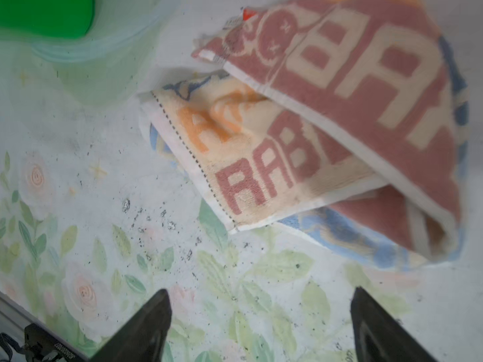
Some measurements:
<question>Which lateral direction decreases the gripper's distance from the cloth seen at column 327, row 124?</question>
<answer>Right</answer>
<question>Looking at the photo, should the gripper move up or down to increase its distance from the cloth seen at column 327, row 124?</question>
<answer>Down</answer>
